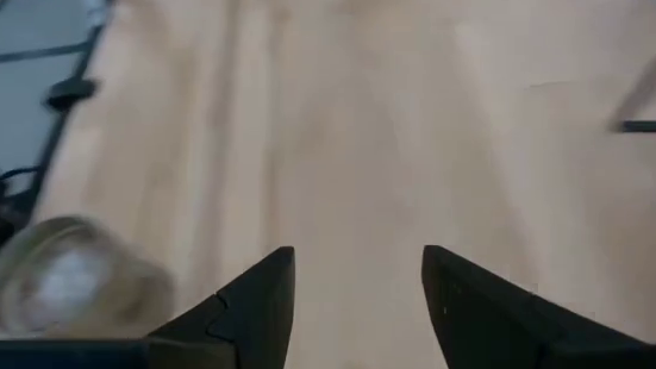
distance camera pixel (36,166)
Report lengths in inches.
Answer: Somewhere near 15.6 inches.
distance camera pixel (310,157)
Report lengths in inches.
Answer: Somewhere near 13.6 inches.
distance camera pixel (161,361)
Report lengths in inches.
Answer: Somewhere near 1.4 inches.
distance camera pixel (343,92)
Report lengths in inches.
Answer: Somewhere near 15.0 inches.
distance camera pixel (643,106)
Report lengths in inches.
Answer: Somewhere near 13.0 inches.
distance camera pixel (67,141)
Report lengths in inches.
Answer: Somewhere near 15.5 inches.
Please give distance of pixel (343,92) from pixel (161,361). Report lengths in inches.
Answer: approx 14.3 inches
